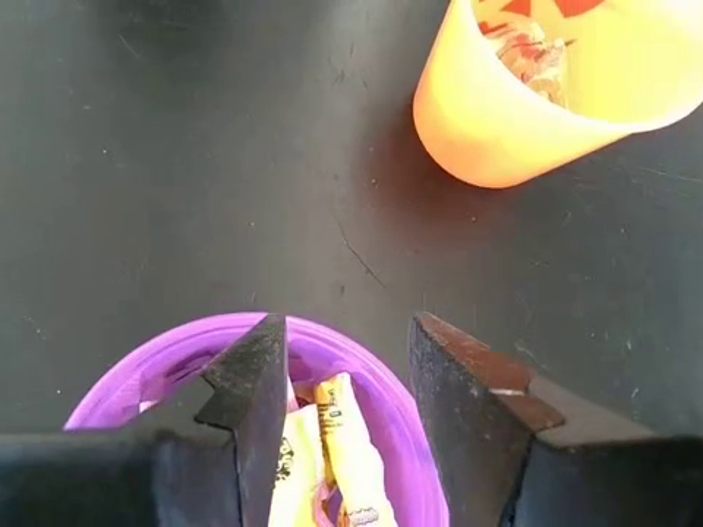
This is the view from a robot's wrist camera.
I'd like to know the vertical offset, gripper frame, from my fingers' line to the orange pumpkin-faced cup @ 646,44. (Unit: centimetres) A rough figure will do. up 8 cm
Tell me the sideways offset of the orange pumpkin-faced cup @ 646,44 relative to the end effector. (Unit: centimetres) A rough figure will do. right 20 cm
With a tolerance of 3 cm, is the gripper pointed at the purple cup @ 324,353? nope
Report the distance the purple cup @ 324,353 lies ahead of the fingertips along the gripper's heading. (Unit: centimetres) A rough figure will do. 8 cm
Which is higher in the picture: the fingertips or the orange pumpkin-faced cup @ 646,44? the orange pumpkin-faced cup @ 646,44
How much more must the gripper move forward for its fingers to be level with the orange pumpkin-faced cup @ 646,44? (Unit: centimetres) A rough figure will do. 22 cm
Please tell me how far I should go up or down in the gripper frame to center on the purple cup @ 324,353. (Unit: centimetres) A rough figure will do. down 5 cm
